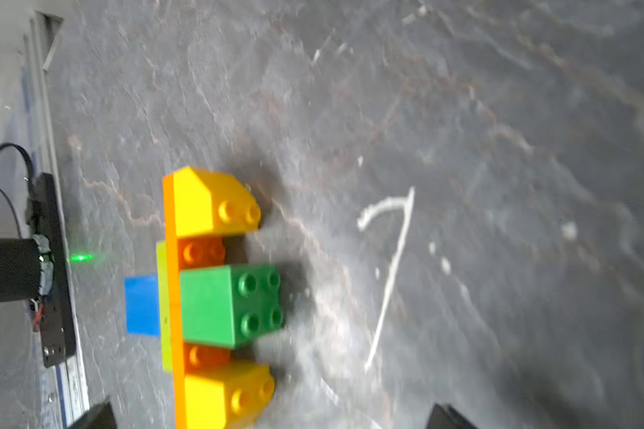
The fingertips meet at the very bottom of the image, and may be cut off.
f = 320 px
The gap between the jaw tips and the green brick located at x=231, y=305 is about five centimetres.
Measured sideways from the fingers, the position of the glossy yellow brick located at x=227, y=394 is two centimetres left.
